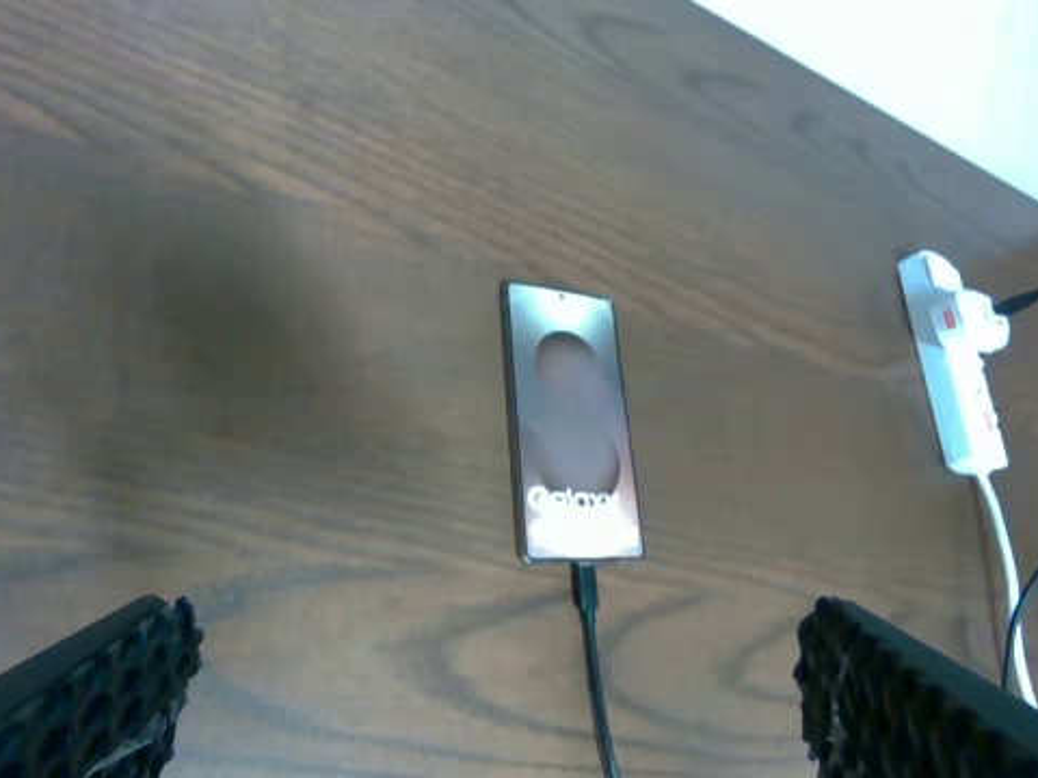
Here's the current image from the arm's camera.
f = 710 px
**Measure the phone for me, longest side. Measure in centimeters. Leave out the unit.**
15.9

